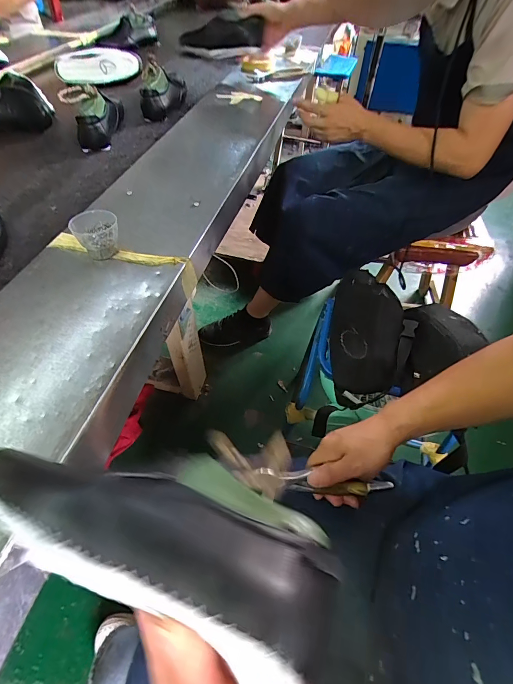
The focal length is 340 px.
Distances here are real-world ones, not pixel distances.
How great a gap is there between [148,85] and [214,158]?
0.390 meters

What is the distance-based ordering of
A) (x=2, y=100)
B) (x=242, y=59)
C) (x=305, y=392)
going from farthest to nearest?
1. (x=242, y=59)
2. (x=2, y=100)
3. (x=305, y=392)

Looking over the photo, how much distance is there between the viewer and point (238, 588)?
17.6cm

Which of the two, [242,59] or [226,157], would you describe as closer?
[226,157]

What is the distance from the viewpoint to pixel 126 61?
1093 millimetres

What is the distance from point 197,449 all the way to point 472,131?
1030mm

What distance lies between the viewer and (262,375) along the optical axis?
120.6 cm

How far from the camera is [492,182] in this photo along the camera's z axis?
2.717ft

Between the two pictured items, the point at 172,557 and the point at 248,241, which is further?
the point at 248,241

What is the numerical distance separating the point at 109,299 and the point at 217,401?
725 mm

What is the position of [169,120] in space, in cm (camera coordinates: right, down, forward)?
(-24.0, -60.9, 94.3)

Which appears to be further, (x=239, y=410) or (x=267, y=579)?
(x=239, y=410)

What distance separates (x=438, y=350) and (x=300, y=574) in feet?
1.785

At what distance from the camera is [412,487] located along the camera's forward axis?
1.421 feet

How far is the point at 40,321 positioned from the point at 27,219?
1.168 ft

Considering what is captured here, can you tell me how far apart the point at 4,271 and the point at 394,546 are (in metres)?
0.679

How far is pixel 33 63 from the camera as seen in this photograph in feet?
4.023

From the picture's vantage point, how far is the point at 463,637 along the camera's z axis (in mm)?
247

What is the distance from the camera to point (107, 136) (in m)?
0.823

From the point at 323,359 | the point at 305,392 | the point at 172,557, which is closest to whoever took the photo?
the point at 172,557

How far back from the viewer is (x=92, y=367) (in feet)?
1.315

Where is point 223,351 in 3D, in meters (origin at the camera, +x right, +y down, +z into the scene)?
(-0.121, 0.036, 1.267)

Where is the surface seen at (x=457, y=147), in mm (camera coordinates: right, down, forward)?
(427, -414, 732)
